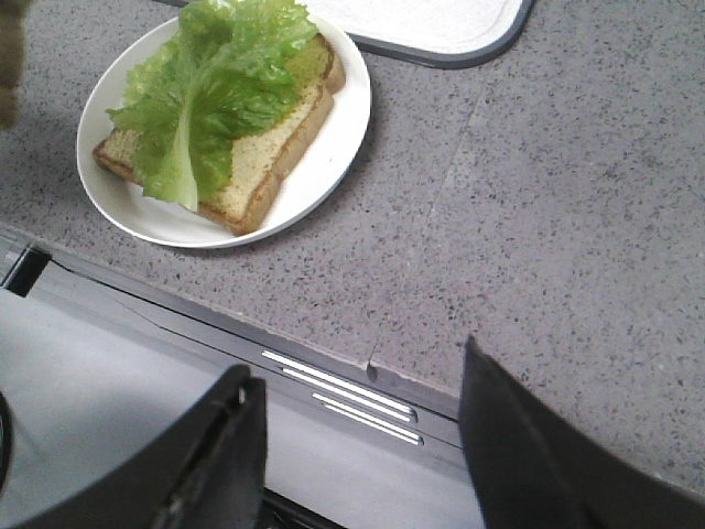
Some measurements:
- how much farther is pixel <689, 365> compared to pixel <479, 487>
Report lengths in mm.
= 150
- how much farther is pixel <74, 411> compared to pixel <557, 433>
Report lengths in mm.
= 1167
- I'd like the distance from the camera to pixel <297, 176>. Report lengths in mm.
= 322
- How much distance separates the camera from pixel <490, 25>? Report lengths in mm.
= 346
